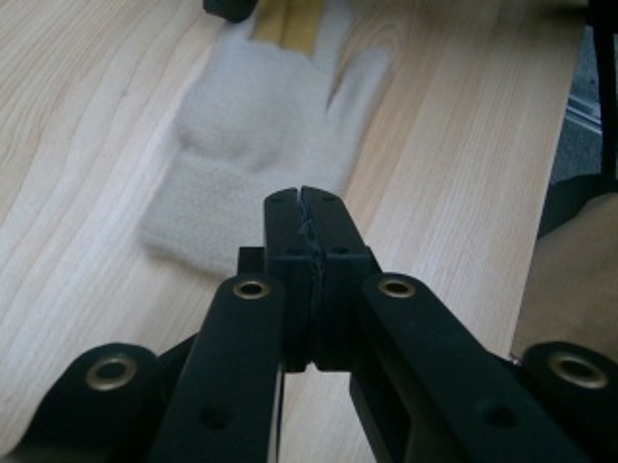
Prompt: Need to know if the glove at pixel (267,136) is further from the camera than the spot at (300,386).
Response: yep

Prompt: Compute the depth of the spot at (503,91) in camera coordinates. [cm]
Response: 27.2 cm

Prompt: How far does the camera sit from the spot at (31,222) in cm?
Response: 18.8 cm

